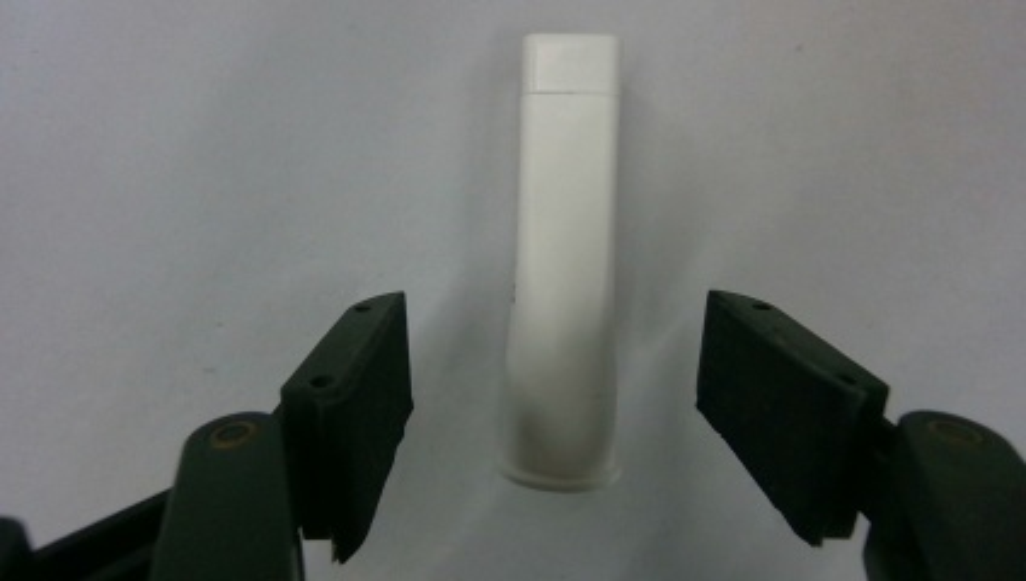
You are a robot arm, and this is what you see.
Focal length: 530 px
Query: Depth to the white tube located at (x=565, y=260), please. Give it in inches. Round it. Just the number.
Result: 4
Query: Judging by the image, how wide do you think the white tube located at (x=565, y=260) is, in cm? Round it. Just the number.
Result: 2
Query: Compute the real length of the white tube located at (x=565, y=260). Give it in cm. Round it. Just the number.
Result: 10
